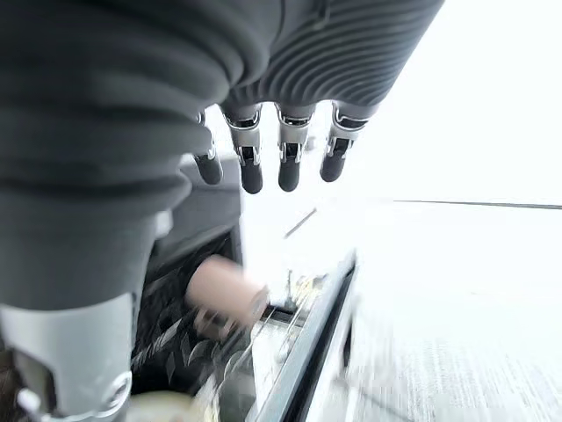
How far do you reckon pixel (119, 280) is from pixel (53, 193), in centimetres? Best guess: 2.7 centimetres.
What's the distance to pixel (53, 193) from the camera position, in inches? Depth: 1.9 inches.
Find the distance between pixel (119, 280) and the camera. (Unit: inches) Pixel (119, 280) sits about 2.6 inches away.
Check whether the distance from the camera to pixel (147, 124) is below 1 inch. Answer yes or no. no
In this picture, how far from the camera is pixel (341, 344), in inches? Pixel (341, 344) sits about 8.3 inches away.
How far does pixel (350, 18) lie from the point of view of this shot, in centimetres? It's 6.1 centimetres away.
